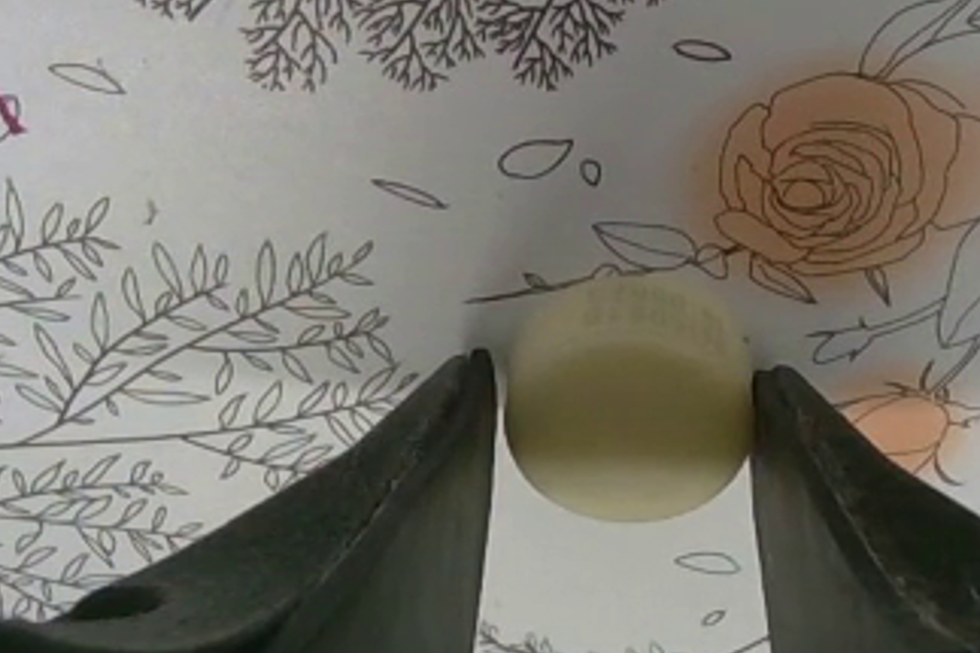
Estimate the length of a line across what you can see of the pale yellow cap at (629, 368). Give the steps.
Real size ≈ 3.0 cm
Edge pixels: (629, 277), (629, 520)
Apparent size = 520 - 277 = 243 px
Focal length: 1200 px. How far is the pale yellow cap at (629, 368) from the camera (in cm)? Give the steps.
Depth = focal length · real size / apparent size = 1200 · 3.0 / 243 = 14.8 cm
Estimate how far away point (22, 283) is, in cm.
14.3
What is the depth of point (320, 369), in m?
0.149
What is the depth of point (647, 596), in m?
0.170
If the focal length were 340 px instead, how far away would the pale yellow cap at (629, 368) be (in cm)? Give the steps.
Depth = focal length · real size / apparent size = 340 · 3.0 / 243 = 4.2 cm
